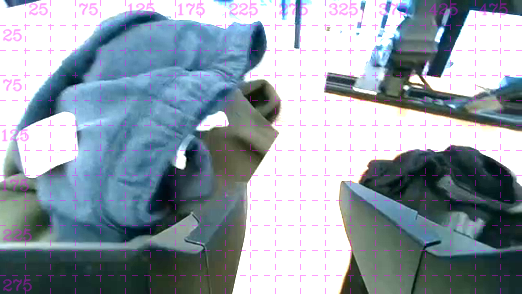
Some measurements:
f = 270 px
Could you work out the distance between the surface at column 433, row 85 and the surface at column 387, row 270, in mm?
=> Approximately 733 mm
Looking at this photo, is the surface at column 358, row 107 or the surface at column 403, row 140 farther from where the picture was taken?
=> The surface at column 358, row 107
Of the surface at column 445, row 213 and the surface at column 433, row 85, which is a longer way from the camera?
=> The surface at column 433, row 85
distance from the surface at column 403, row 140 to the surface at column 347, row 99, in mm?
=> Approximately 173 mm
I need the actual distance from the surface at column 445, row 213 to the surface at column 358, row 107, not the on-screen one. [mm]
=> Approximately 345 mm
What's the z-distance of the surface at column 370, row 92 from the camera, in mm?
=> Approximately 620 mm
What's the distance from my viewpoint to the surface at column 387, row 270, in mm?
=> Approximately 70 mm
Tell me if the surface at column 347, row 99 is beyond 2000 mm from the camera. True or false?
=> False
